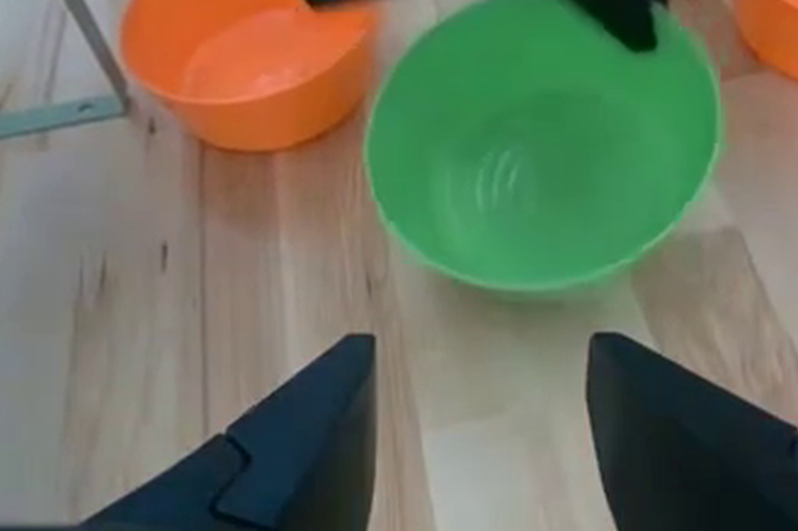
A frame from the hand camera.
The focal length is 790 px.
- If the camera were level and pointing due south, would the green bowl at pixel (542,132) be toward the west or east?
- west
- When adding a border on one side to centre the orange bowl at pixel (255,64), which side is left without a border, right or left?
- right
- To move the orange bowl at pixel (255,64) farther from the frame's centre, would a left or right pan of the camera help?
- right
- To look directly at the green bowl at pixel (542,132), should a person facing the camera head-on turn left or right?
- left
